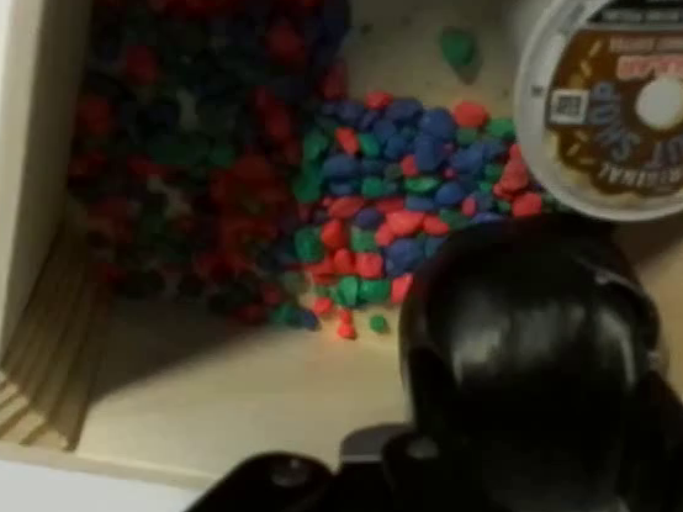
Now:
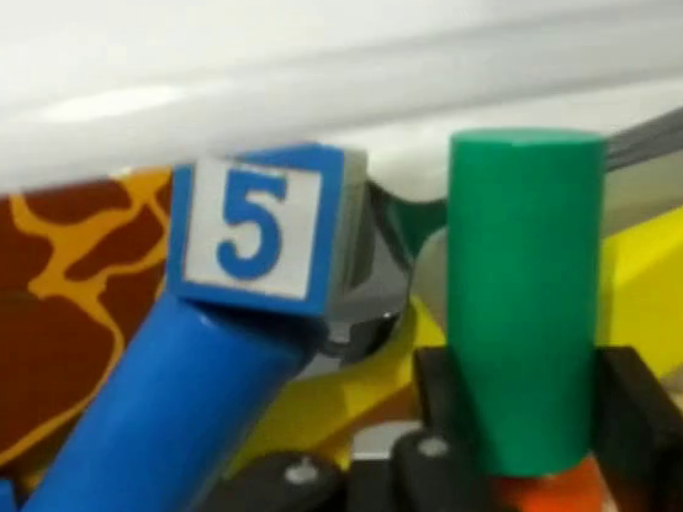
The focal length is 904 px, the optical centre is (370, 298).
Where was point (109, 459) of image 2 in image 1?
out of view
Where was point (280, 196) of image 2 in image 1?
out of view
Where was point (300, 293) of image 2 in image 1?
out of view
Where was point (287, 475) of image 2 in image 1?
on the gripper
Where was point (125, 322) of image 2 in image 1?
out of view
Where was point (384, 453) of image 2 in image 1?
on the gripper
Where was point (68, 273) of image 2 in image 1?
out of view
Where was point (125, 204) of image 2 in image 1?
out of view
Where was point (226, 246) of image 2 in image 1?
out of view
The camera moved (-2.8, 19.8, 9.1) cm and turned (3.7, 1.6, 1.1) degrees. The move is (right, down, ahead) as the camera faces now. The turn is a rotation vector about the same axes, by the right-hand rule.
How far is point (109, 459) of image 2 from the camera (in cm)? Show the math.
In image 1: out of view, so can't triangulate
Depth by eye ≈ 16.9 cm
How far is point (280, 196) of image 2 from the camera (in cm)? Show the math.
In image 1: out of view, so can't triangulate
Depth by eye ≈ 15.5 cm
